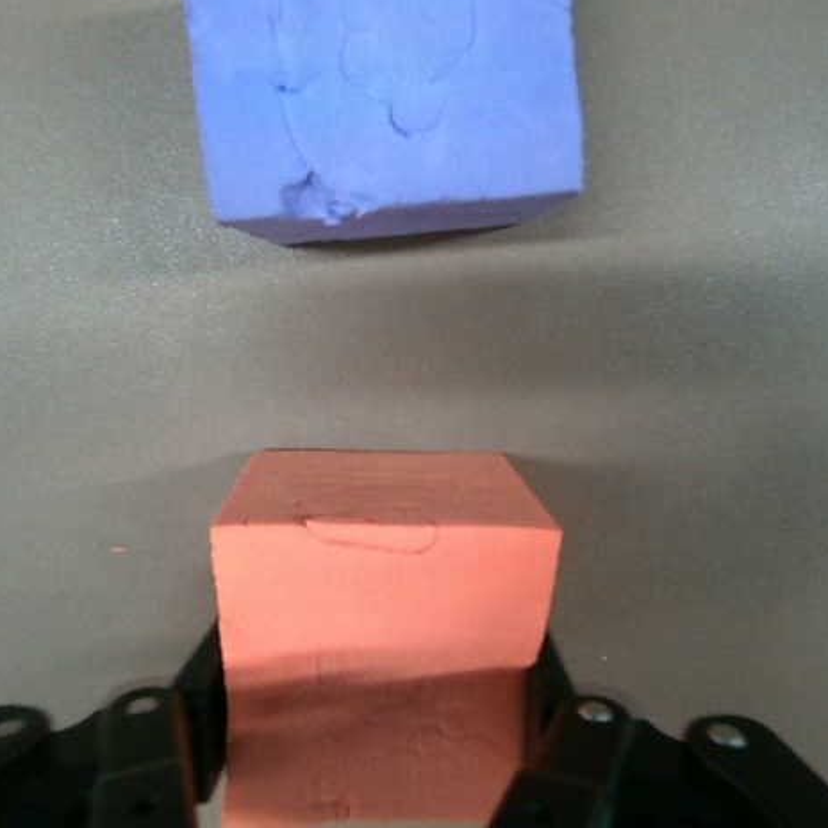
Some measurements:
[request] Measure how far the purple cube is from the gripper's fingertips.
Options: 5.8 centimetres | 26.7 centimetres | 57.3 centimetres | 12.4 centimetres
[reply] 12.4 centimetres
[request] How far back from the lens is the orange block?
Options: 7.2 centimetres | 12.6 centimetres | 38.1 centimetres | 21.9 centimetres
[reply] 12.6 centimetres
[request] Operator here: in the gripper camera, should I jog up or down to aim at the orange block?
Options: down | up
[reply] up
